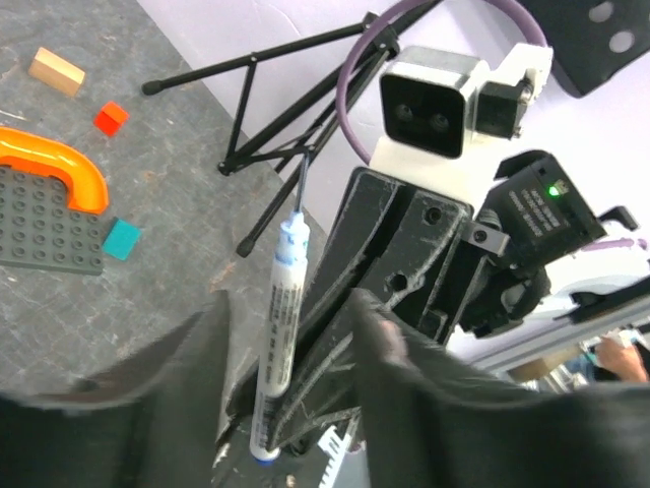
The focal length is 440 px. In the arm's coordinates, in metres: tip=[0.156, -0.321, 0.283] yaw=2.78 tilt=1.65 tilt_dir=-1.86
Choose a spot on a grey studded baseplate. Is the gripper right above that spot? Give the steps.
Grey studded baseplate: pixel (42, 236)
Spot straight below the gripper: (289, 300)
Gap right in the image ≈ -0.068 m
Gap up in the image ≈ 0.185 m
Image right, in the arm's axes = (cos(yaw), sin(yaw)) = (cos(2.78), sin(2.78)) = (-0.935, 0.354)
Image up, in the arm's axes = (-sin(yaw), cos(yaw)) = (-0.354, -0.935)
Move = gap right × image right + gap up × image up = -0.068 × (-0.935, 0.354) + 0.185 × (-0.354, -0.935) = (-0.002, -0.197) m
Target = tip + move = (0.156, -0.321) + (-0.002, -0.197) = (0.154, -0.518) m
Length of the move = √((-0.002)² + (-0.197)²) = 0.197 m
Lined up (within 0.02 m)? 0.197 ≥ 0.02, so no
